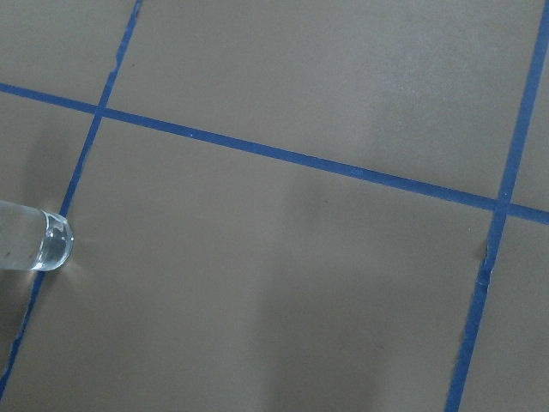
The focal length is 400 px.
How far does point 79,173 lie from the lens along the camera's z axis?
419 mm

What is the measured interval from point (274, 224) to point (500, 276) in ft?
0.627

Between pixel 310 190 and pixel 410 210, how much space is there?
0.088 meters

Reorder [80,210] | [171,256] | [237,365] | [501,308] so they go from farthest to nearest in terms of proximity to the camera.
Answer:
[80,210] > [171,256] > [237,365] > [501,308]

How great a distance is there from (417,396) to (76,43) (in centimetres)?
49.5

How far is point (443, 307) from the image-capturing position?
0.323 meters

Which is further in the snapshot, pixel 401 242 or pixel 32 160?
pixel 32 160

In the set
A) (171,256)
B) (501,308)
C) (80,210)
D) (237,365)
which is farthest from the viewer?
(80,210)

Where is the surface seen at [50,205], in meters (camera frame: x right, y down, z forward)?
(-0.239, 0.001, 0.420)

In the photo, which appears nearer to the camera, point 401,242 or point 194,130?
point 401,242

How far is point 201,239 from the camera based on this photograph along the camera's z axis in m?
0.377

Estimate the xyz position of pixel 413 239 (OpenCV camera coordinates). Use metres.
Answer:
(0.117, 0.029, 0.336)

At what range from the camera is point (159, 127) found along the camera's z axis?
1.332ft

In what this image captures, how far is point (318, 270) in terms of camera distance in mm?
349

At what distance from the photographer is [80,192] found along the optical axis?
1.361 ft

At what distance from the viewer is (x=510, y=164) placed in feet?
1.080

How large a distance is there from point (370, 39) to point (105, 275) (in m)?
0.344

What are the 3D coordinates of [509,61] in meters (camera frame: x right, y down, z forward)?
(0.203, -0.124, 0.342)

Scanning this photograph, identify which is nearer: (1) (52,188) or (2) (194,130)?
(2) (194,130)

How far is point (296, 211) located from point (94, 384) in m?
0.252

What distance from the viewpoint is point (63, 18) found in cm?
45.8

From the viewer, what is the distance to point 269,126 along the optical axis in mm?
381

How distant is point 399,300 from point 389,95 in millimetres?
182
